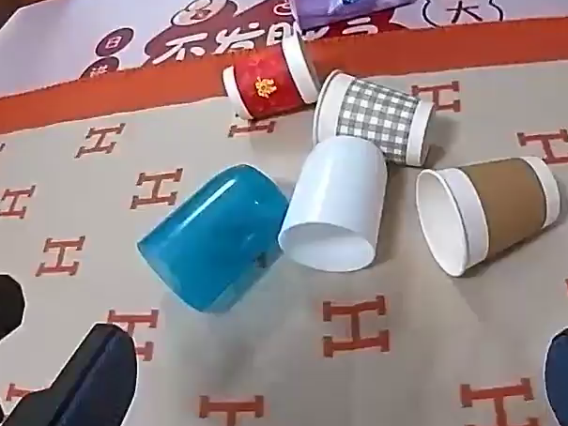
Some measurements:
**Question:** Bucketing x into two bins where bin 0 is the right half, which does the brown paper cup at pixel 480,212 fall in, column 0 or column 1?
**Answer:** column 0

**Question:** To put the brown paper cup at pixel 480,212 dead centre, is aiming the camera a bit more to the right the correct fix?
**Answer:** yes

